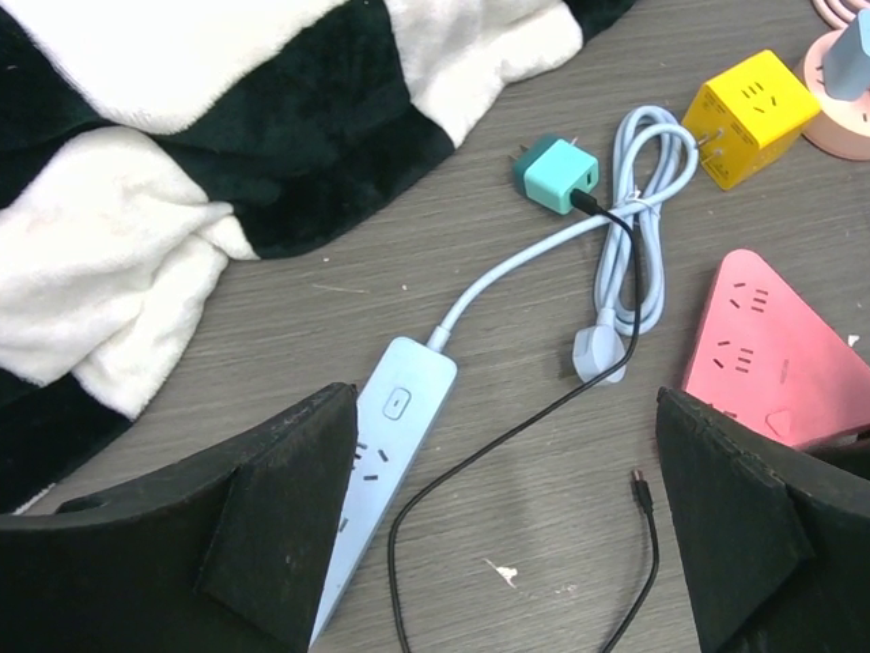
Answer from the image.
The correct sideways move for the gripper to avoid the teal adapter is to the left.
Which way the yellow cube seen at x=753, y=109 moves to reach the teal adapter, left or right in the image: left.
